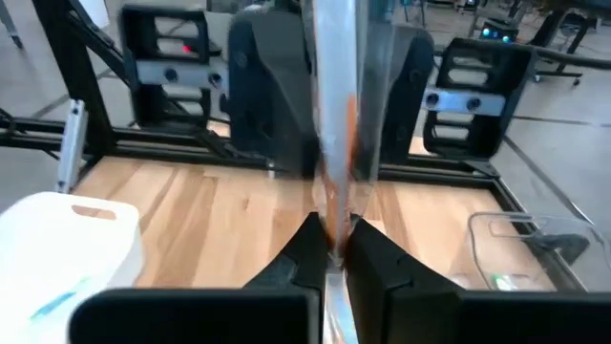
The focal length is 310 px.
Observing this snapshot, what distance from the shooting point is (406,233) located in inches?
18.92

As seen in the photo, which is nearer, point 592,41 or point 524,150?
point 524,150

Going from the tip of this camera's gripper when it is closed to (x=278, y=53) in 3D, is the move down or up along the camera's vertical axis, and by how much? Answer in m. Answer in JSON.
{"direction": "up", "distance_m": 0.062}

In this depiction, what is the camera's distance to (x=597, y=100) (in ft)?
12.02

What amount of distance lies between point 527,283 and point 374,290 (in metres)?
0.48

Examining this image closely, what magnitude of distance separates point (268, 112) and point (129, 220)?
0.30m

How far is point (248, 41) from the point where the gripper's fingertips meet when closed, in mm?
80

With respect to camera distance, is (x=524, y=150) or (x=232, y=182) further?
(x=524, y=150)

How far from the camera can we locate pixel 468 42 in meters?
0.14

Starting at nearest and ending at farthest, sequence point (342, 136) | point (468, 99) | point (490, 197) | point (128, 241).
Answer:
1. point (342, 136)
2. point (468, 99)
3. point (128, 241)
4. point (490, 197)

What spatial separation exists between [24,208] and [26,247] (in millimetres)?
46

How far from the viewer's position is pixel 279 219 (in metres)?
0.48

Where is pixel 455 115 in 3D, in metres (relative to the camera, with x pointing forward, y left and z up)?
(0.164, -0.080, 0.031)

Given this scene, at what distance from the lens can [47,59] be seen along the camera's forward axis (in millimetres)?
2870

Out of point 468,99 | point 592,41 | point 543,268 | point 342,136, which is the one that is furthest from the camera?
point 592,41

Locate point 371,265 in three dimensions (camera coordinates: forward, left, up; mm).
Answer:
(69, -15, -20)

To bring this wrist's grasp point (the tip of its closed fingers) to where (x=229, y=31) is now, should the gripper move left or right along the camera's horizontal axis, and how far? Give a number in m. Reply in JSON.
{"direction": "left", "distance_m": 0.040}

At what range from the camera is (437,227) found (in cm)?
49.7

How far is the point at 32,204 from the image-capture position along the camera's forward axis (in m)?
0.35

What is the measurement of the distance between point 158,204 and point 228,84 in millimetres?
405

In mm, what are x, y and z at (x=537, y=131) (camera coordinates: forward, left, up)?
(2872, -2168, 393)

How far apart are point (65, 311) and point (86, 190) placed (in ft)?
0.75

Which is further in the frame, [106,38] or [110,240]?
[106,38]

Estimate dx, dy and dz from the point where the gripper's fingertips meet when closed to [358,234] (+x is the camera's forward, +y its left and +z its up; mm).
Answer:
(-23, -4, 2)

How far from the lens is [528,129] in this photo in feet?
9.49

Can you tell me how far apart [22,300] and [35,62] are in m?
3.48

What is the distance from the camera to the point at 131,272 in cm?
35.9
